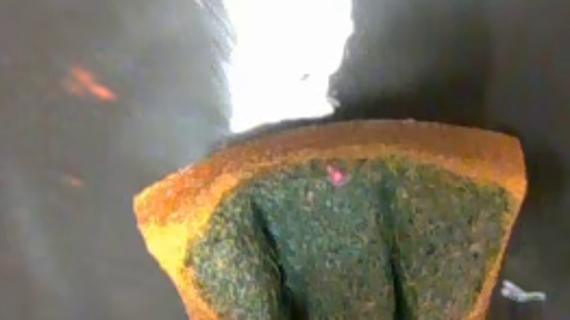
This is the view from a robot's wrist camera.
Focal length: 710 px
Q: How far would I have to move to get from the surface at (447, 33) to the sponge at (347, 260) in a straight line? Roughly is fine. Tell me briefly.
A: Around 5 cm.
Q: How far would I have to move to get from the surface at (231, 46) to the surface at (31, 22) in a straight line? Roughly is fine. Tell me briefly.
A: Around 4 cm.
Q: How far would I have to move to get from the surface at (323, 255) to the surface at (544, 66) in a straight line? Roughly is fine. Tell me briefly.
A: Around 5 cm.
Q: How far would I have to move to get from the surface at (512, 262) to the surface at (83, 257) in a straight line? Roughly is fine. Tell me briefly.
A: Around 8 cm.
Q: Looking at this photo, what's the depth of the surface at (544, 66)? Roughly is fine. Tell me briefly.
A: Around 12 cm.
